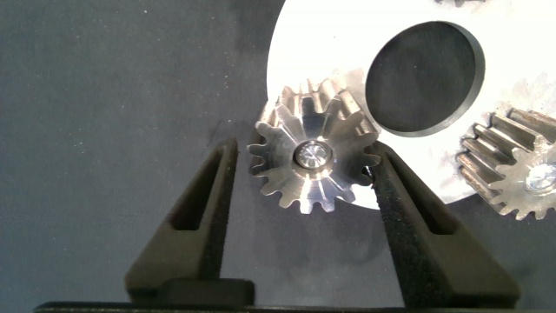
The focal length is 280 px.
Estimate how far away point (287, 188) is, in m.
0.111
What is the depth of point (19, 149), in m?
0.157
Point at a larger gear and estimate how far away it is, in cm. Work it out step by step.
Position in the image: (317, 130)
Endpoints: (277, 192), (356, 103)
Size in the image = sqrt((356 - 277)**2 + (192 - 103)**2) = 119 px
Actual size ~ 4.5 cm
Depth = focal length * actual size / size in the image = 280 * 4.5 / 119 = 10.6 cm
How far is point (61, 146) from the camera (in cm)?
15.5
